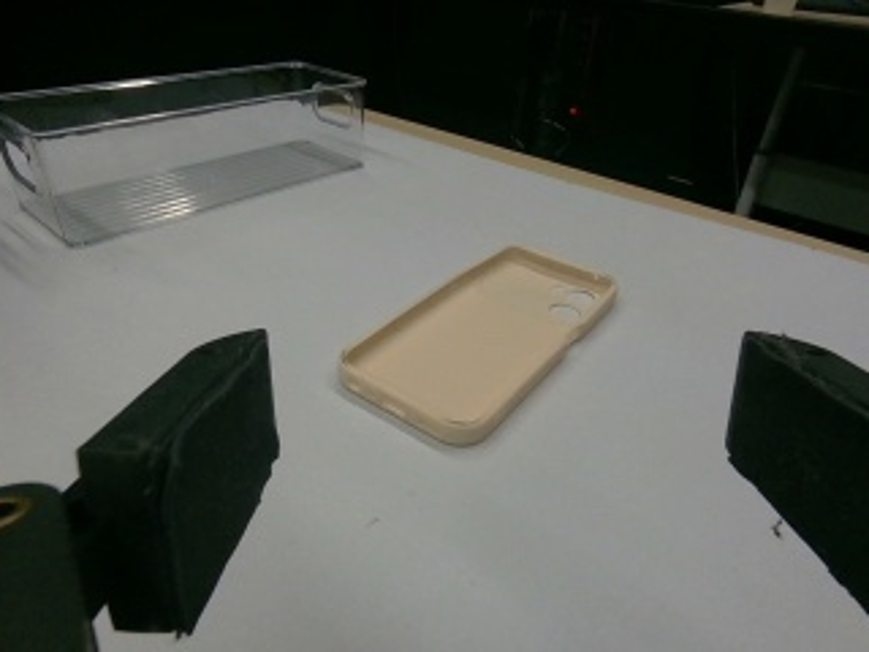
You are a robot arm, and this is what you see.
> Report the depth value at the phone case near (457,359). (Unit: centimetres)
29.8 centimetres
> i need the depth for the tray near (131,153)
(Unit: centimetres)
37.6 centimetres
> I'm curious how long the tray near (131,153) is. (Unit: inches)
10.1 inches
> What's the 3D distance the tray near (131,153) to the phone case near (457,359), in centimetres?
25.6 centimetres
